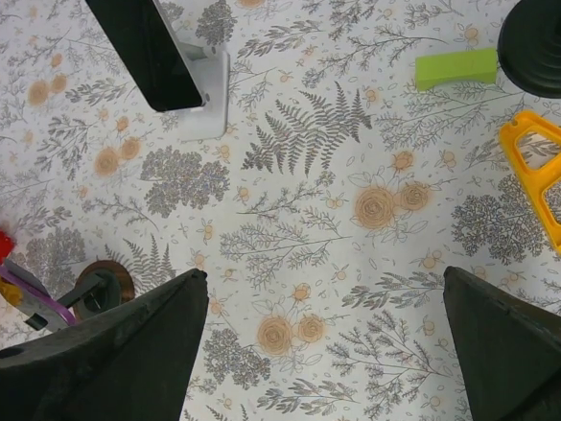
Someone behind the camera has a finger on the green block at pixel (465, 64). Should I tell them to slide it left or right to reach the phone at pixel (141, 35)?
left
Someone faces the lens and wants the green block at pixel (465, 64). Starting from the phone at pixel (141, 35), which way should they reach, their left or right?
left
